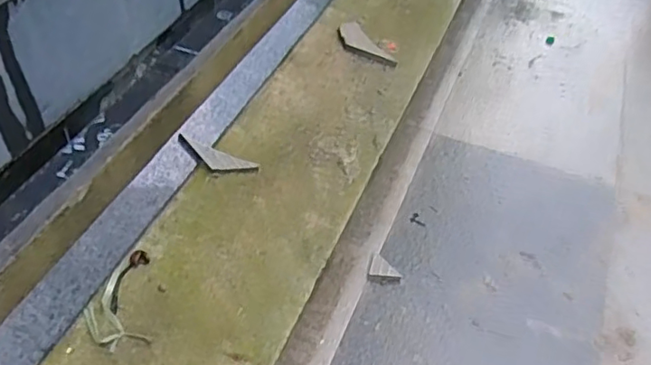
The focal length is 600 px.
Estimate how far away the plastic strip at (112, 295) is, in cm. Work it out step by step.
Edges: (136, 249), (138, 339)
Physical size: about 16.5 cm
Size in pixels = sqrt((138 - 136)^2 + (339 - 249)^2) = 90 px
Distance from the camera = focal length * physical size / size in pixels = 600 * 16.5 / 90 = 110.0 cm
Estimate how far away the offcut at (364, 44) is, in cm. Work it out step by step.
Edges: (345, 22), (392, 66)
Physical size: about 18.1 cm
Size in pixels = sqrt((392 - 345)^2 + (66 - 22)^2) = 64 px
Distance from the camera = focal length * physical size / size in pixels = 600 * 18.1 / 64 = 169.7 cm
